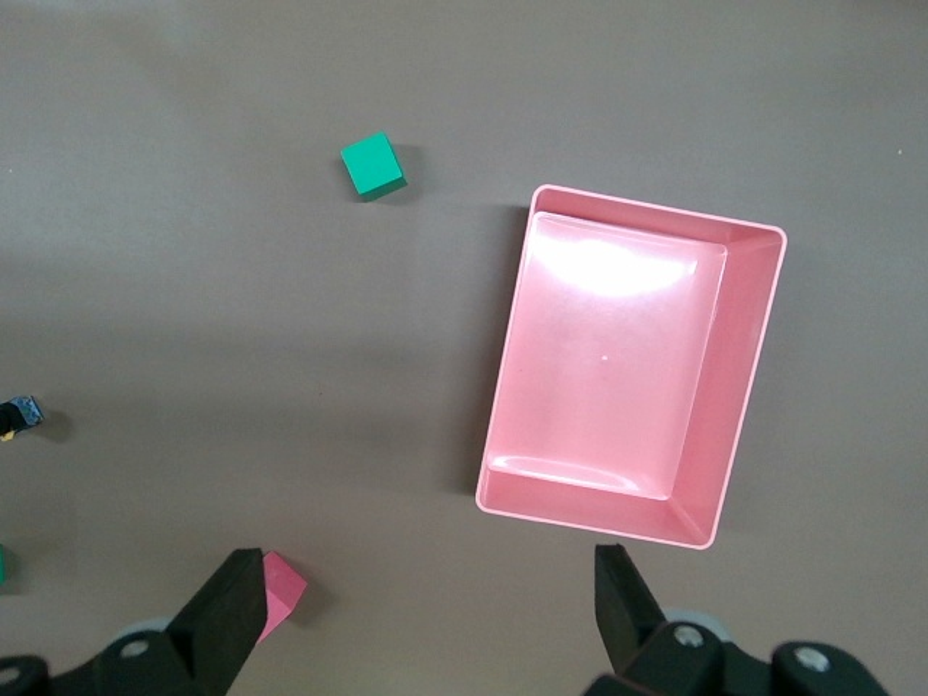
For grasp planning: is the width of the green cube @ (x=371, y=163) less than 2.8 centimetres?
No
The green cube @ (x=371, y=163): which way does the pink bin @ (x=643, y=300) have to move to get there, right or left?
left
which way does the green cube @ (x=371, y=163) move in the image to get to the pink bin @ (x=643, y=300), up or down?
down
